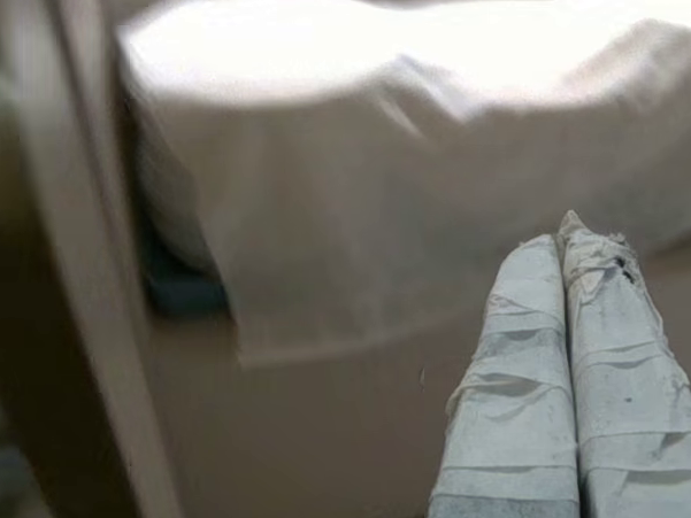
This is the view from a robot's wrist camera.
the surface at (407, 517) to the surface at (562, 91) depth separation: 27 cm
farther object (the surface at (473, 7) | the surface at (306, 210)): The surface at (473, 7)
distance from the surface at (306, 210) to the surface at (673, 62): 40 cm
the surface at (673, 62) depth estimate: 72 cm
